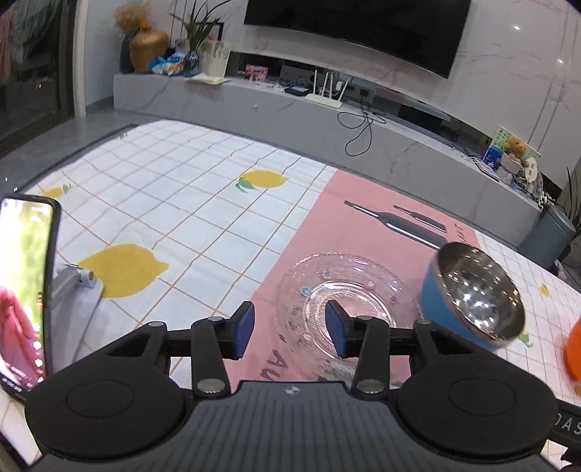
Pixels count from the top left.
more distant of point (206, 167) / point (402, 122) ... point (402, 122)
more distant of point (395, 413) / point (231, 40) ... point (231, 40)
more distant of point (177, 58) / point (383, 201) ... point (177, 58)
point (222, 121) depth from viewpoint ... 4.8 feet
real distance point (402, 122) to point (395, 413) ... 5.5 feet
distance from point (383, 201) to point (222, 121) ... 4.5 feet
distance from point (206, 167) to point (231, 40) ... 5.2 feet
